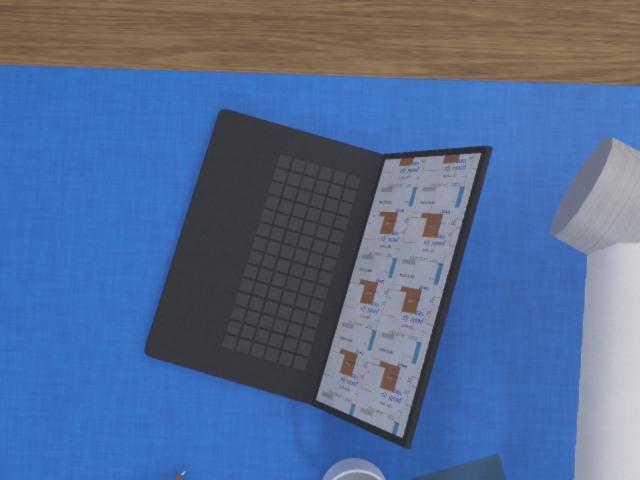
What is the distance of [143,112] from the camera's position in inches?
43.97

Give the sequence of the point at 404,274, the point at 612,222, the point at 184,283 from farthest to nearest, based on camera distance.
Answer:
the point at 184,283, the point at 404,274, the point at 612,222

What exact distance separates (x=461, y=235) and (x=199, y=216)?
1.190ft

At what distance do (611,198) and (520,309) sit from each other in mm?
378

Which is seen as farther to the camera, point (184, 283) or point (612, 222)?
point (184, 283)

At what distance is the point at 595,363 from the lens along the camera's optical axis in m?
0.741

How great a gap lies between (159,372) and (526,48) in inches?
49.18

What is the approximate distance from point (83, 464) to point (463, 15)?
1.345 m

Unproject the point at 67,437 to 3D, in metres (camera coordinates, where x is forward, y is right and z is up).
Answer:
(1.069, -0.326, -0.255)

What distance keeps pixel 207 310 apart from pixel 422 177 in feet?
1.069

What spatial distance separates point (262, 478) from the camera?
3.492ft

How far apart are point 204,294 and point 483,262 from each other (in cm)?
36.9

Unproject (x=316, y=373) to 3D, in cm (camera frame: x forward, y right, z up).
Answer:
(106.8, -0.5, -17.2)

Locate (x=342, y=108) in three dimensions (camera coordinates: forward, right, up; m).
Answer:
(1.119, 0.030, 0.178)

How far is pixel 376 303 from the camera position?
1007mm

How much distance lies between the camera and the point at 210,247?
1085 mm

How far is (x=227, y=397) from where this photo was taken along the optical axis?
3.529 feet

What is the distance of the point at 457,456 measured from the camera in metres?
1.069

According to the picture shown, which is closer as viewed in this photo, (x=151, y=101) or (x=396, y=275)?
(x=396, y=275)

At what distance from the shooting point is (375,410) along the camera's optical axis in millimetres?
943

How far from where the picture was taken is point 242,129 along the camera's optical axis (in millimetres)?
1103

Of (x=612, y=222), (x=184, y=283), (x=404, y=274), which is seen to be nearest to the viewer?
(x=612, y=222)

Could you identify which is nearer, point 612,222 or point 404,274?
point 612,222
